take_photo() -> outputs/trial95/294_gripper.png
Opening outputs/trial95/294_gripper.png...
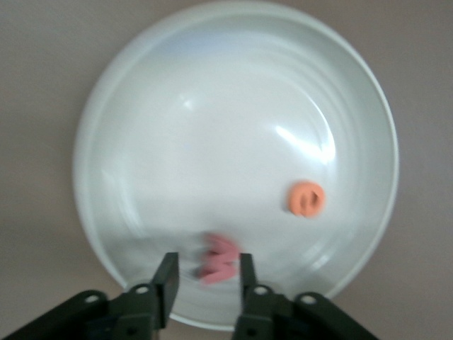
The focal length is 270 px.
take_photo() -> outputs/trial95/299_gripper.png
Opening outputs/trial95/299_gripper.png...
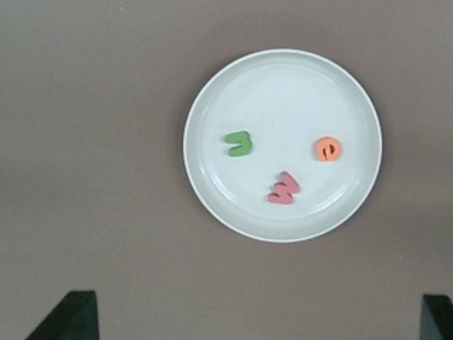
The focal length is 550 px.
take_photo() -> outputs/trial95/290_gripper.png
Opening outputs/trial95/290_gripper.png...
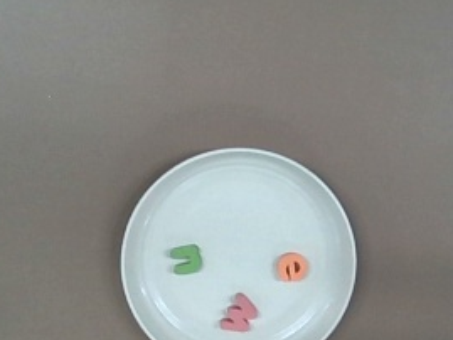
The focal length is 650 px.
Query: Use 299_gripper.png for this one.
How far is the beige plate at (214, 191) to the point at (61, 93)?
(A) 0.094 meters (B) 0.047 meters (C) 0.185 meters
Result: C
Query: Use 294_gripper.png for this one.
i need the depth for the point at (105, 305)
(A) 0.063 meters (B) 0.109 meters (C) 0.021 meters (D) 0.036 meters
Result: B
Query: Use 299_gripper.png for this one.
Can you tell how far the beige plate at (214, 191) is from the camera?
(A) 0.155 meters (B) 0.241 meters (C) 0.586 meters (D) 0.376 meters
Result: C
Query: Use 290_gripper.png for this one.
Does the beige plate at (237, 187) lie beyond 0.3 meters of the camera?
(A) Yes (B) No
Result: A
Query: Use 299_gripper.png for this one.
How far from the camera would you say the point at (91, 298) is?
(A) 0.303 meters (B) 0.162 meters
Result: B
